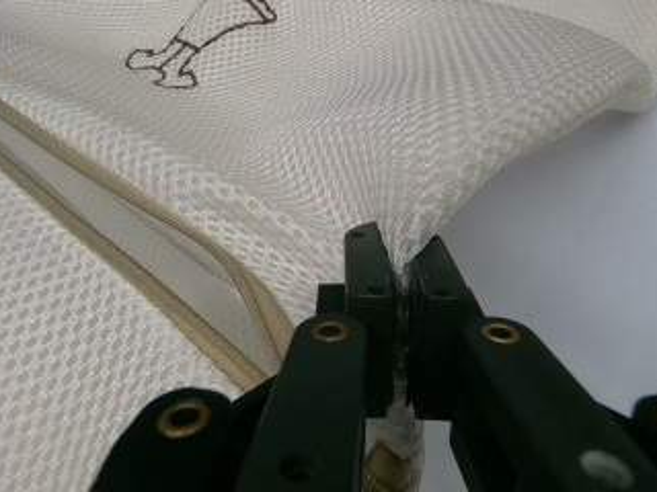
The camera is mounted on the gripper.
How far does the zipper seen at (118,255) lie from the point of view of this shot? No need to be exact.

Around 15cm

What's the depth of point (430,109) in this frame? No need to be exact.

Around 13cm

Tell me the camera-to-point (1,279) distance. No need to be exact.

Around 15cm

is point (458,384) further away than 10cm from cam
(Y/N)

N

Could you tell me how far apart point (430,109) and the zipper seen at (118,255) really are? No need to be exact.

Around 11cm

